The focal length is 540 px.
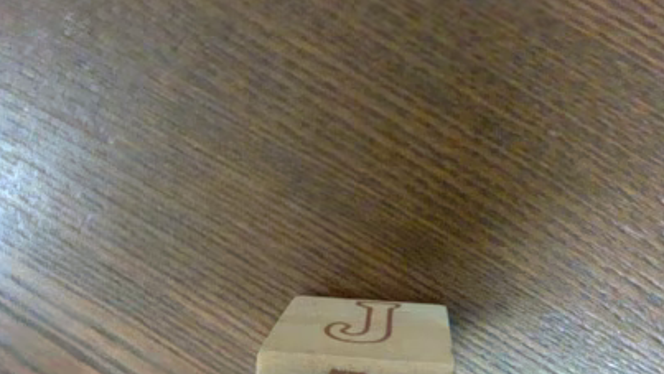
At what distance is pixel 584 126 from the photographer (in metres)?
0.096

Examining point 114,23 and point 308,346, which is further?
point 114,23

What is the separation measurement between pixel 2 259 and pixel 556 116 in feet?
0.407

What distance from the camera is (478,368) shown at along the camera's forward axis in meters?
0.105

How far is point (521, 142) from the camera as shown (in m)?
0.099

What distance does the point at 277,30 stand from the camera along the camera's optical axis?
106 millimetres

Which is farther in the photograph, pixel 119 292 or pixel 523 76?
pixel 119 292

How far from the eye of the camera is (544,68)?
0.097m

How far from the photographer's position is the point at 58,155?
0.119 meters

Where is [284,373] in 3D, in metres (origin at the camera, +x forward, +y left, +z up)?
(0.081, 0.007, -0.029)

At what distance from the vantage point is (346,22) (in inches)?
4.05

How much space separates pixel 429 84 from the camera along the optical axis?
101 millimetres

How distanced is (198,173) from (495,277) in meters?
0.064

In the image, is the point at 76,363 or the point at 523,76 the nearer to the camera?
the point at 523,76

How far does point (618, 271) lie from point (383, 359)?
50 mm

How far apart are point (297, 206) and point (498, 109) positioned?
4.3cm

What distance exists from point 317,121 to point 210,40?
0.088 ft

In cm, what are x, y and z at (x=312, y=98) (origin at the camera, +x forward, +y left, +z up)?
(10.6, 0.4, 1.7)

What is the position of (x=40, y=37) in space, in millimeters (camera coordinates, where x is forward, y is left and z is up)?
(116, 61, 31)

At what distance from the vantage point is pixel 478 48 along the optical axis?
99mm

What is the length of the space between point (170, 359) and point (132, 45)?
0.068 meters
